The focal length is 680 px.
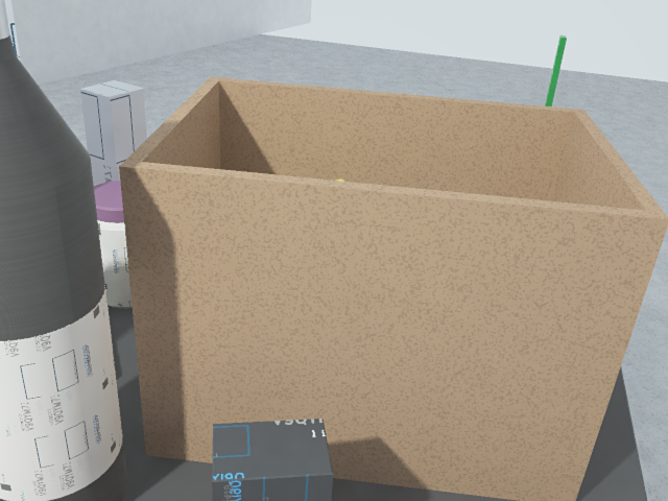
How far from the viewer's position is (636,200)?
0.39 m

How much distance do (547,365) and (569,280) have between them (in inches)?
2.39

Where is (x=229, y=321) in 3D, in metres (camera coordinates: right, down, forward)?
(-0.065, 0.044, 0.421)

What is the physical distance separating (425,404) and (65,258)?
237 mm

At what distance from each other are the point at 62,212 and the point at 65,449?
0.473 feet

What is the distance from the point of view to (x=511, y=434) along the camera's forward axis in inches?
17.42

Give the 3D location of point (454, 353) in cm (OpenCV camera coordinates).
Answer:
(7.4, 6.3, 41.6)

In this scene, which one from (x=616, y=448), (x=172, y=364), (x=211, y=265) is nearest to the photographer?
(x=211, y=265)

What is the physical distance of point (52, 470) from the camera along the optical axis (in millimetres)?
386

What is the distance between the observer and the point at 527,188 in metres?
0.56

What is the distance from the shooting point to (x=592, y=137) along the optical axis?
47.9cm

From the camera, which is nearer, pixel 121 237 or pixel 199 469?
pixel 199 469

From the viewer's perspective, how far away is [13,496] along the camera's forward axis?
0.39 metres

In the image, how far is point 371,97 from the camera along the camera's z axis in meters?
0.54

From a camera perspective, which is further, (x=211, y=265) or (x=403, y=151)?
(x=403, y=151)

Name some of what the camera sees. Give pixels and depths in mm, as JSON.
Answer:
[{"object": "bottle", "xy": [13, 268], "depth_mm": 322}]

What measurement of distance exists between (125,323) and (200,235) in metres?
0.26

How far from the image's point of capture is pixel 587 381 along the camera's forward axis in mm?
417
